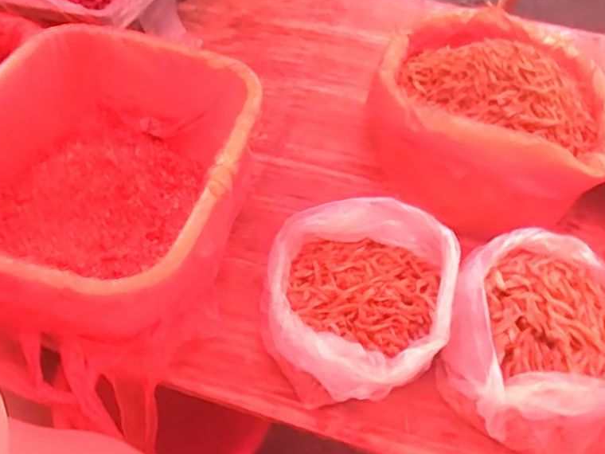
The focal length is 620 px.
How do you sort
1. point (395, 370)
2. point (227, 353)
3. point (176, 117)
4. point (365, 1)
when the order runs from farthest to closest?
point (365, 1)
point (176, 117)
point (227, 353)
point (395, 370)

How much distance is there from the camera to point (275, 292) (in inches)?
26.10

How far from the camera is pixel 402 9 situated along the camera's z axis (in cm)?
112.8

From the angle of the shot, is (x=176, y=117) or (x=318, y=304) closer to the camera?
(x=318, y=304)

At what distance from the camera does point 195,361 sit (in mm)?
620

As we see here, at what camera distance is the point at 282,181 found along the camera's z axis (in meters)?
0.810

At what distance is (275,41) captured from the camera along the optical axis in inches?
41.00

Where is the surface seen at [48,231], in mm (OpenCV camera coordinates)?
(-284, 5, 675)

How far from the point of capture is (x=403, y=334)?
0.638m

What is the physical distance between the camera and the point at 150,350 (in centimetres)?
61.4

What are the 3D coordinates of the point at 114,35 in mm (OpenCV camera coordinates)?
(-243, -247, 779)

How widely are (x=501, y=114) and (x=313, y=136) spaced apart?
0.821 feet

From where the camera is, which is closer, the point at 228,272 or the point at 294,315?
the point at 294,315

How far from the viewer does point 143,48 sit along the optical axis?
0.778 metres

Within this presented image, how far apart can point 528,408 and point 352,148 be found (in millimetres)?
425

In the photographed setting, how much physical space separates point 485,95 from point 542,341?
0.325 metres

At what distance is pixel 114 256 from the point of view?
66.2 centimetres

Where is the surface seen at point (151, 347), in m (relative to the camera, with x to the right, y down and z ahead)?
(-0.152, 0.121, 0.615)

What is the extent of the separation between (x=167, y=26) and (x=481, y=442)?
794 millimetres

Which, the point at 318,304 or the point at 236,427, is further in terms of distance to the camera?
the point at 236,427

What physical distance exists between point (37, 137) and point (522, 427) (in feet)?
2.072

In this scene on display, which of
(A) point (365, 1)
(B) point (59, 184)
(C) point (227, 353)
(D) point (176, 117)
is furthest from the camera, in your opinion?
(A) point (365, 1)

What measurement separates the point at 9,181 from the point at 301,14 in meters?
0.606
